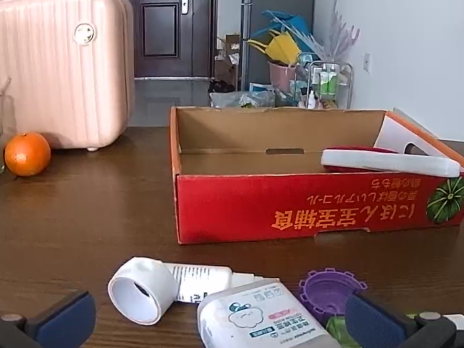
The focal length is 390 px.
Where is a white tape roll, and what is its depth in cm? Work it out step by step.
Location: (143, 289)
Endpoints: (118, 269), (168, 308)
Size in the image = sqrt((168 - 118)^2 + (308 - 269)^2) = 63 px
Physical size: about 4.3 cm
Distance = focal length * physical size / size in the image = 390 * 4.3 / 63 = 26.6 cm
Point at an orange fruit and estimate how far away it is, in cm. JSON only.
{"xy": [27, 152], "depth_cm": 46.2}
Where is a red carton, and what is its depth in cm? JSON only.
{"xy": [250, 177], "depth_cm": 33.1}
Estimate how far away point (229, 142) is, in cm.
55.5
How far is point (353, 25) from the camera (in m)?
1.98
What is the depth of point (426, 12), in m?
1.21
